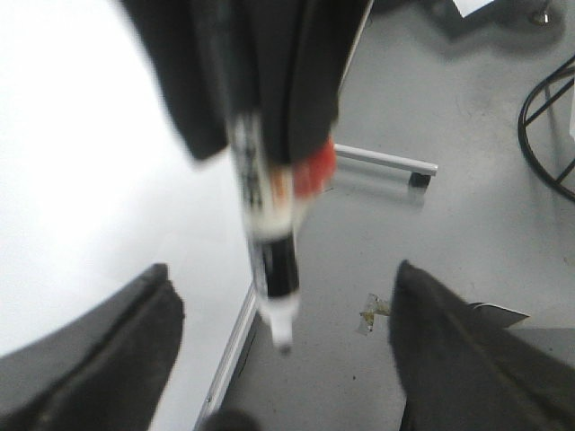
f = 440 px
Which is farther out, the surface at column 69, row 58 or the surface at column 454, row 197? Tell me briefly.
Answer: The surface at column 454, row 197 is the more distant one.
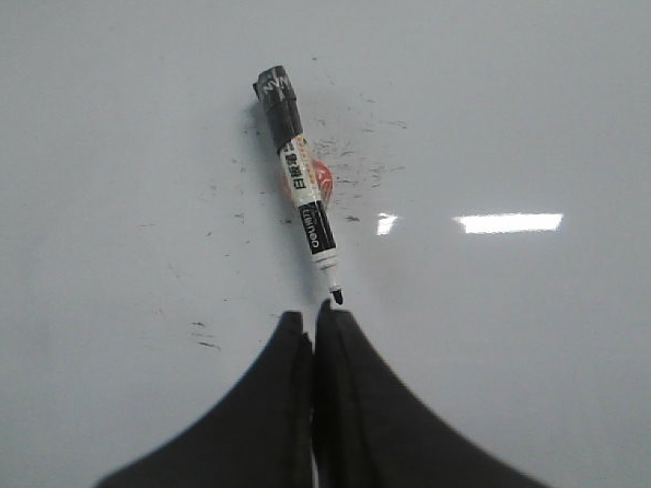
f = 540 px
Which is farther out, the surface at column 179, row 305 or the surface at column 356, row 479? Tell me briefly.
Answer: The surface at column 179, row 305 is the more distant one.
